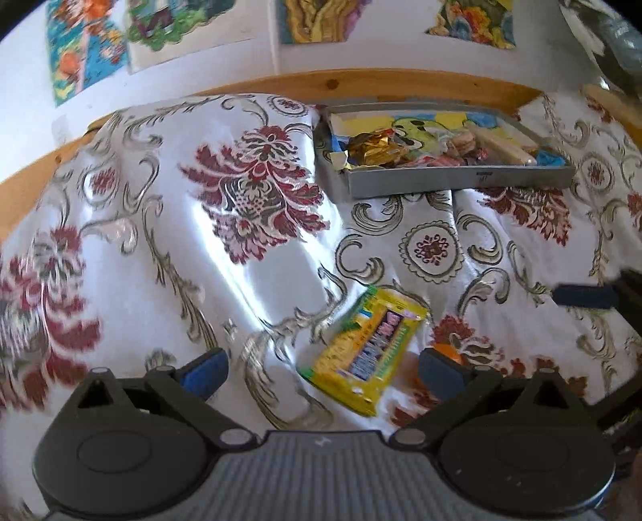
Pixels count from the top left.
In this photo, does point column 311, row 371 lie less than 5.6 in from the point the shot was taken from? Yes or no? No
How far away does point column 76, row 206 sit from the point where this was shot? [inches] 8.6 in
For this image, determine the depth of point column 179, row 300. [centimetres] 21.3 cm
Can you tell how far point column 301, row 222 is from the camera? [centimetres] 29.5 cm
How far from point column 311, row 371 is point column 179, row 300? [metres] 0.115 m
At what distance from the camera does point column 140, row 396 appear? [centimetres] 7.6 cm
